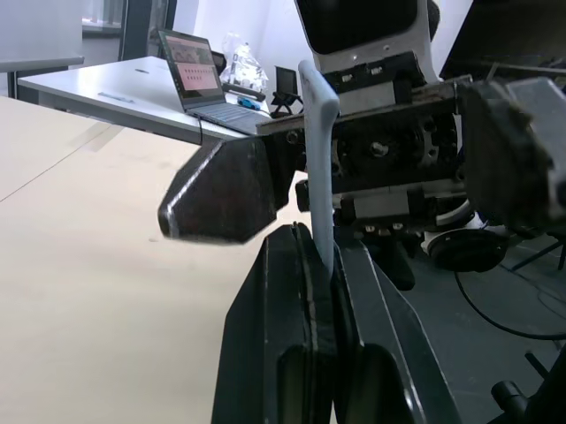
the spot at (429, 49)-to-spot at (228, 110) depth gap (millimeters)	861
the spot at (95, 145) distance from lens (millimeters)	510
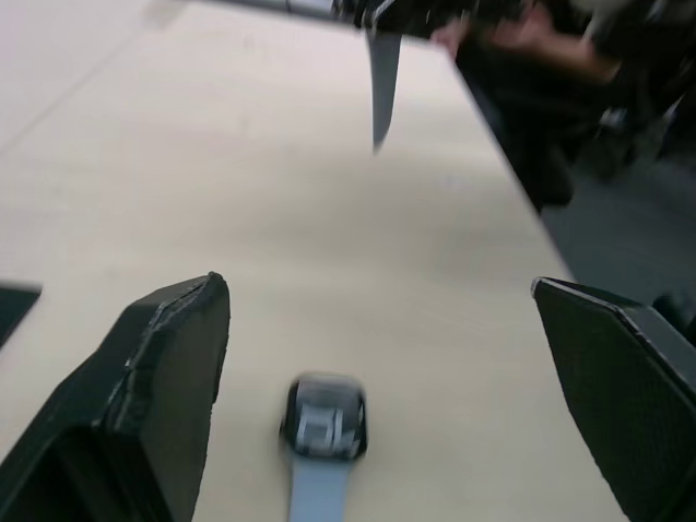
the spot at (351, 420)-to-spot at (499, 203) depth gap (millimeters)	194
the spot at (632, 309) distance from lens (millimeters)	72
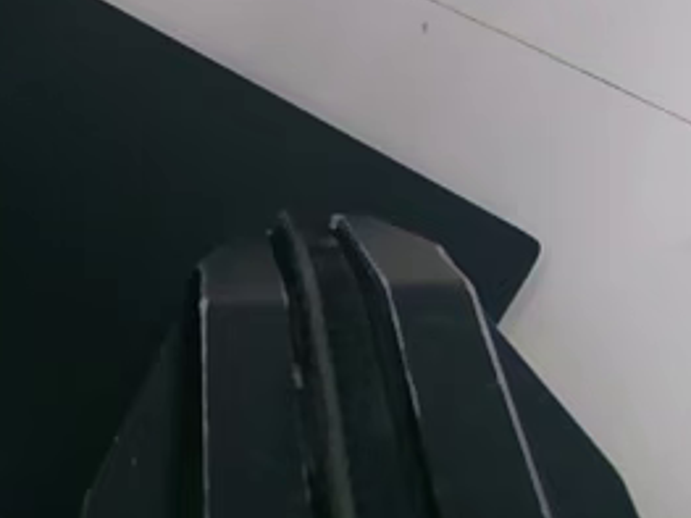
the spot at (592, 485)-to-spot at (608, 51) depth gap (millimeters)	63
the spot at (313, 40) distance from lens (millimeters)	127
